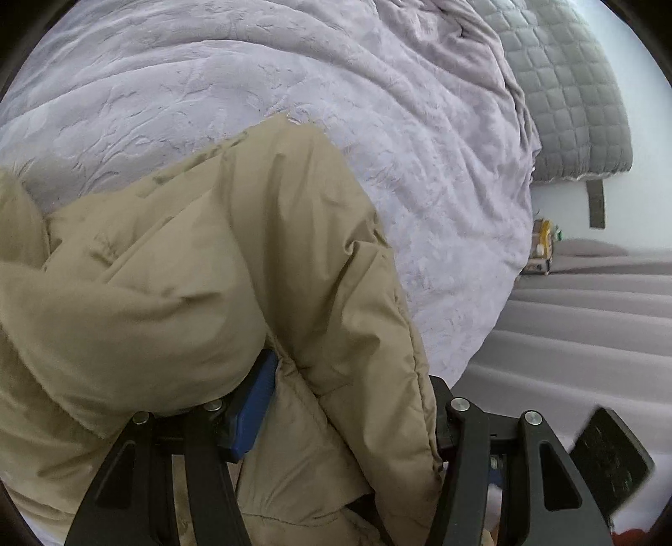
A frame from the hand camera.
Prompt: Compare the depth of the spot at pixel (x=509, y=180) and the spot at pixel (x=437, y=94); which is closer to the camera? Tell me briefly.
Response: The closer one is the spot at pixel (x=437, y=94).

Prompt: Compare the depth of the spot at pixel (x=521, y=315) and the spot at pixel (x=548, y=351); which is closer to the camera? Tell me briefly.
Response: The closer one is the spot at pixel (x=548, y=351).

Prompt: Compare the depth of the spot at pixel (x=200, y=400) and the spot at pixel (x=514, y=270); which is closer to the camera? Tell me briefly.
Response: The closer one is the spot at pixel (x=200, y=400).

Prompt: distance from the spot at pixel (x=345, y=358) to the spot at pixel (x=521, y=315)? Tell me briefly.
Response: Best guess: 82.2 centimetres.

